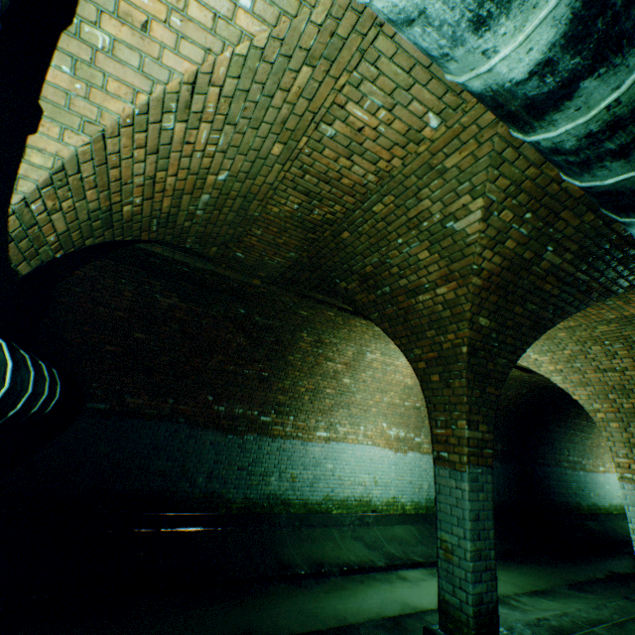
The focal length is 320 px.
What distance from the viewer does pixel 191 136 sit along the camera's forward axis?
2.43m

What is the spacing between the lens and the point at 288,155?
2908 millimetres

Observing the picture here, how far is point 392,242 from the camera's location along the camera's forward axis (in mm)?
3691

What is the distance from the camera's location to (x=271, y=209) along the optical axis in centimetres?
369

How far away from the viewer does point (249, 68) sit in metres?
2.06

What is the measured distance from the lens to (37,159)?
75.0 inches

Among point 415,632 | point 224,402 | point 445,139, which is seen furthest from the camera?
point 224,402

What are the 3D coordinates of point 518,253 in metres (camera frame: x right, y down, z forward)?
(2.09, -0.67, 3.31)

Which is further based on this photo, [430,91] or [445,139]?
[445,139]

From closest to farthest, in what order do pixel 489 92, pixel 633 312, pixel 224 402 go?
pixel 489 92 < pixel 633 312 < pixel 224 402

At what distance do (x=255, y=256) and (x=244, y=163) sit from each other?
1897mm

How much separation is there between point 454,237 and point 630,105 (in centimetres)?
192

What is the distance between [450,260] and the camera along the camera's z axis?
11.2 ft

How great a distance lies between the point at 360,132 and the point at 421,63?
2.10ft

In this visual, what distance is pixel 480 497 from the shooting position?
3.54m

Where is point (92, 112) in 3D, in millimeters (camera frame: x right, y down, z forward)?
(-1353, -1234, 1912)

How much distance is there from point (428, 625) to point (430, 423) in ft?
6.79

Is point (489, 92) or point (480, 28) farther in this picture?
point (489, 92)

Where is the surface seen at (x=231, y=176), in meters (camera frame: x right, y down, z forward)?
(-0.83, -1.37, 3.07)

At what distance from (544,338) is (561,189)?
454 cm

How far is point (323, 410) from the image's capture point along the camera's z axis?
8320 mm

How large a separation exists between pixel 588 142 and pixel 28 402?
3739mm

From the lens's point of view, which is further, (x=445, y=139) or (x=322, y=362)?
(x=322, y=362)
